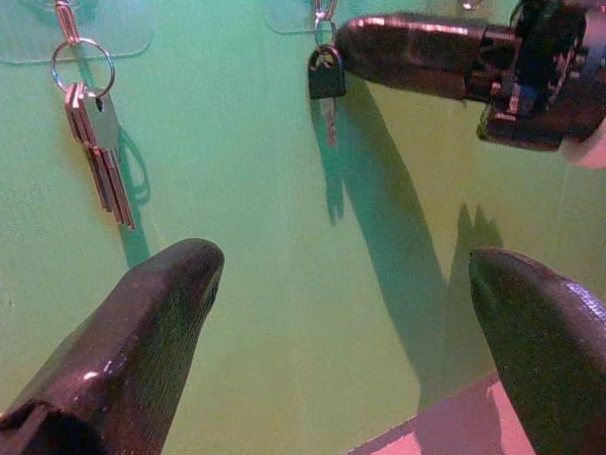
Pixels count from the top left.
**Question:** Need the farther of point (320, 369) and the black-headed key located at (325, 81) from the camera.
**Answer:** My answer is point (320, 369).

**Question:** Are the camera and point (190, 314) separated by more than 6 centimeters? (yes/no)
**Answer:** Yes.

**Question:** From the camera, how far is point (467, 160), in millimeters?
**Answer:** Somewhere near 245 millimeters.

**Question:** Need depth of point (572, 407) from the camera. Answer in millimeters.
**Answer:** 63 millimeters from the camera.

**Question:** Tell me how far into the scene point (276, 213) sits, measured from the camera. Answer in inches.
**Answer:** Its depth is about 7.7 inches.

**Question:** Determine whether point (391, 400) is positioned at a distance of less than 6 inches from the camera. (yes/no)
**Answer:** No.

